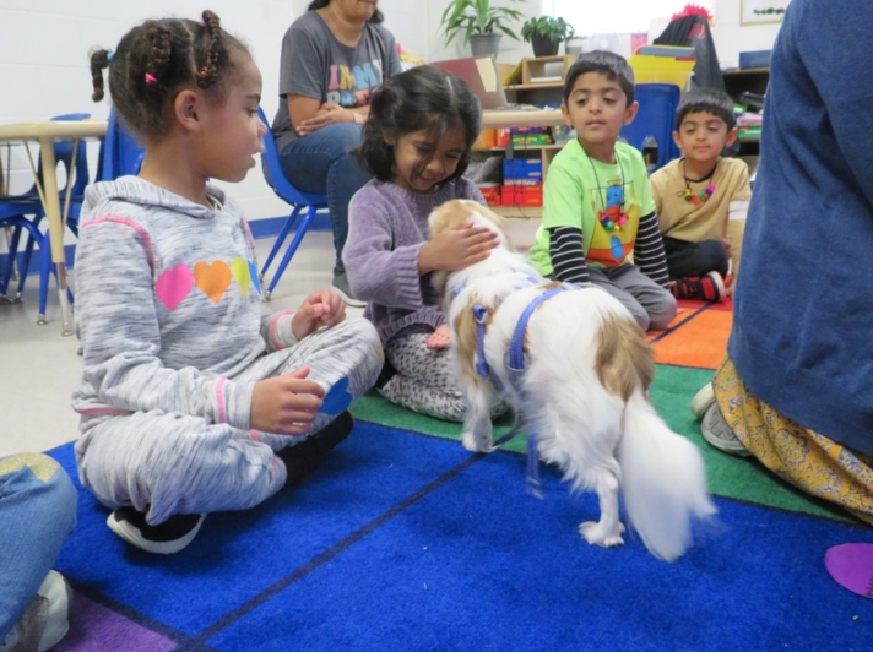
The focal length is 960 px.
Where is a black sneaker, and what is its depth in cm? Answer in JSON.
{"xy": [157, 533], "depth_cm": 131.2}
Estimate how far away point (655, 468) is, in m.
1.233
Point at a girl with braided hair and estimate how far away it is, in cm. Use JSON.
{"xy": [194, 305], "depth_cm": 142.3}
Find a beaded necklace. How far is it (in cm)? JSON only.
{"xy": [616, 210], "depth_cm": 218.9}
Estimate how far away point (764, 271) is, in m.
1.365
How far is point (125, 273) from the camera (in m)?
1.323
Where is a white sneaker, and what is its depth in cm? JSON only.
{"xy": [721, 433], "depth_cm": 155.8}
